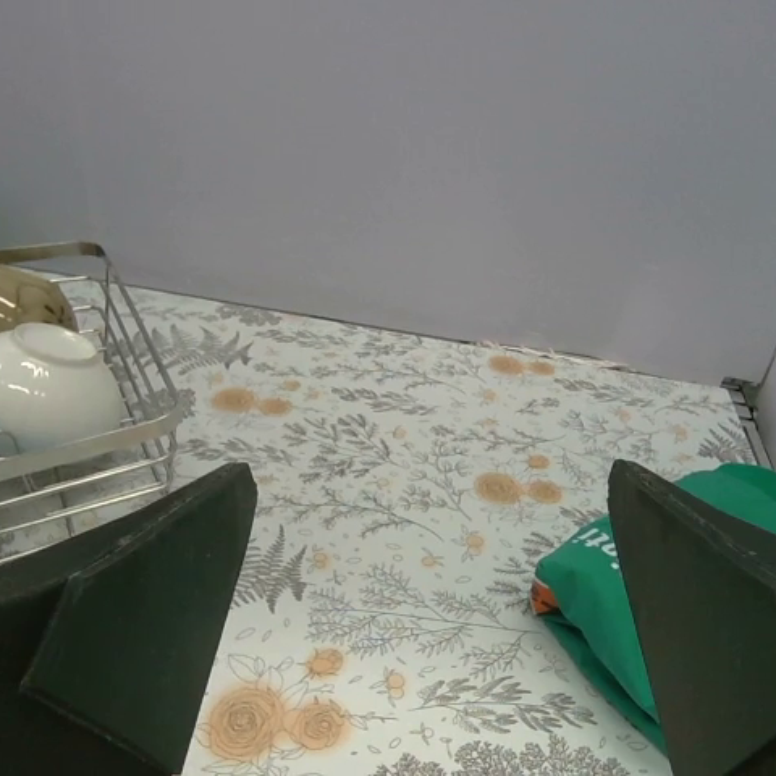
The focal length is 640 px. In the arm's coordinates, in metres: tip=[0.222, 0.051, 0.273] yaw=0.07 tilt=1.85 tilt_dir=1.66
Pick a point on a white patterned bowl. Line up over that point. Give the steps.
White patterned bowl: pixel (37, 383)
Going straight down, the gripper lands: below the image
Gap right in the image: about -0.250 m
Gap up in the image: about 0.239 m
Image right, in the arm's axes = (cos(yaw), sin(yaw)) = (cos(0.07), sin(0.07)) = (0.998, 0.070)
Image up, in the arm's axes = (-sin(yaw), cos(yaw)) = (-0.070, 0.998)
Move = gap right * image right + gap up * image up = -0.250 * (0.998, 0.070) + 0.239 * (-0.070, 0.998) = (-0.266, 0.221) m
Goal = tip + move = (0.222, 0.051) + (-0.266, 0.221) = (-0.044, 0.272) m
Distance to move = sqrt((-0.266)^2 + 0.221^2) = 0.346 m
Lined up before moving (within 0.02 m)? 0.346 >= 0.02, so no
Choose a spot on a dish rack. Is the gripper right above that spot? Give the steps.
Dish rack: pixel (20, 501)
Going straight down, the gripper lands: below the image
Gap right in the image: about -0.273 m
Gap up in the image: about 0.217 m
Image right, in the arm's axes = (cos(yaw), sin(yaw)) = (cos(0.07), sin(0.07)) = (0.998, 0.070)
Image up, in the arm's axes = (-sin(yaw), cos(yaw)) = (-0.070, 0.998)
Move = gap right * image right + gap up * image up = -0.273 * (0.998, 0.070) + 0.217 * (-0.070, 0.998) = (-0.288, 0.197) m
Goal = tip + move = (0.222, 0.051) + (-0.288, 0.197) = (-0.066, 0.248) m
Distance to move = sqrt((-0.288)^2 + 0.197^2) = 0.349 m
Lined up (within 0.02 m)? 0.349 >= 0.02, so no
